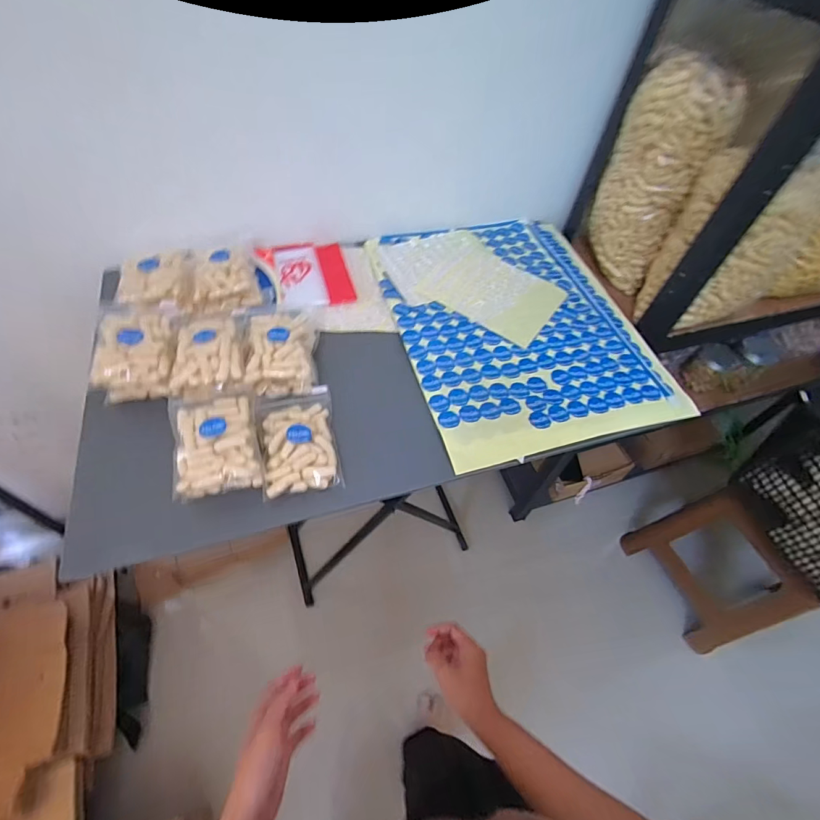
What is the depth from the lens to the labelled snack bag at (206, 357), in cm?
56.7
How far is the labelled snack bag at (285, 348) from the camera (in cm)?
58.4
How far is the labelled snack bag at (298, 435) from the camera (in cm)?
51.5
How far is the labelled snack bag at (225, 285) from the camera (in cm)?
64.1
